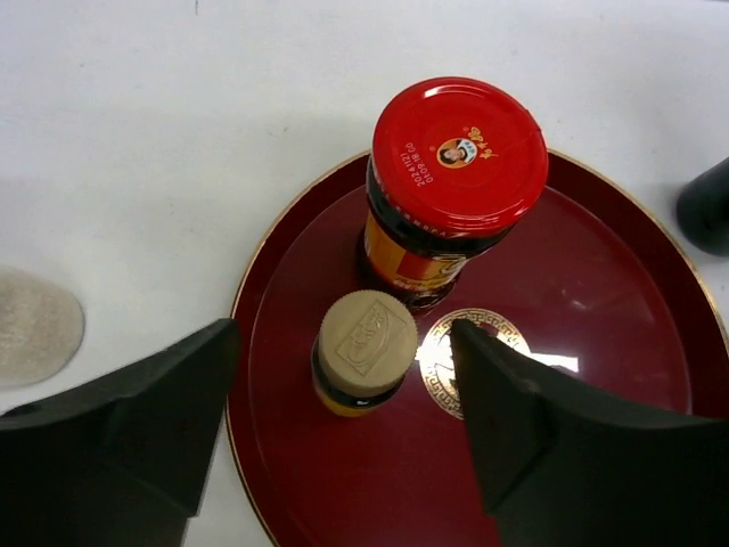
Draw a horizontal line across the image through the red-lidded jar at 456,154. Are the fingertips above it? No.
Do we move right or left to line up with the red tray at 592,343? Easy: right.
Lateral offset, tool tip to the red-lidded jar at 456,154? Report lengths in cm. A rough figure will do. Probably 4 centimeters to the right.
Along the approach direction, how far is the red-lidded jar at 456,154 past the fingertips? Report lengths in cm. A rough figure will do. 6 centimeters along the approach axis.
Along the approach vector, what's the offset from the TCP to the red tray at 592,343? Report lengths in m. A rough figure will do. I'd say 0.07 meters.
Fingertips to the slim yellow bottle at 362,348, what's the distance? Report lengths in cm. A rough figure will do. Something like 3 centimeters.
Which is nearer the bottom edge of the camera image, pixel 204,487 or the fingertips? Pixel 204,487 is closer to the bottom edge than the fingertips.
